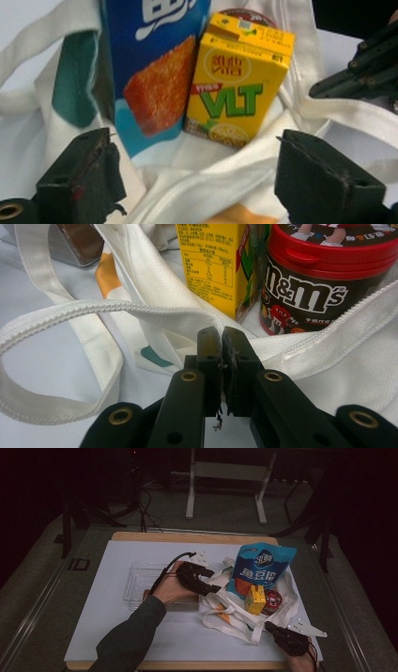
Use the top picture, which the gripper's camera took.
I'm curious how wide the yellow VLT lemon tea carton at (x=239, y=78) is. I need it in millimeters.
62 millimeters, roughly.
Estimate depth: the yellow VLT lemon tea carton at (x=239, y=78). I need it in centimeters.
About 22.9 centimeters from the camera.
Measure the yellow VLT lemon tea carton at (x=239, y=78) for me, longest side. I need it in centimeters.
Roughly 10.7 centimeters.
